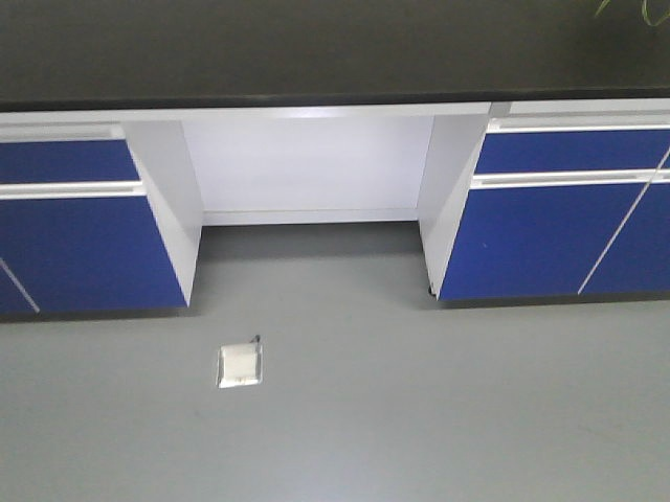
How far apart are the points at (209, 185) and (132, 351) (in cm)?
53.4
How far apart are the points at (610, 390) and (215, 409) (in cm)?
102.7
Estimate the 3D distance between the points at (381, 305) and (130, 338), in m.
0.73
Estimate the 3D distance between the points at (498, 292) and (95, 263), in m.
1.08
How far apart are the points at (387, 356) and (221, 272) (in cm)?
58.7
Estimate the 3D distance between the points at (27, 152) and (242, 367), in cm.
73.1
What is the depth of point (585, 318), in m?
1.51
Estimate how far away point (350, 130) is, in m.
1.43
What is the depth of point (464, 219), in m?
1.21
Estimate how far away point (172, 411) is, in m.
1.34
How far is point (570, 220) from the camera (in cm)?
124.1
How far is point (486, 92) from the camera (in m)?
0.95
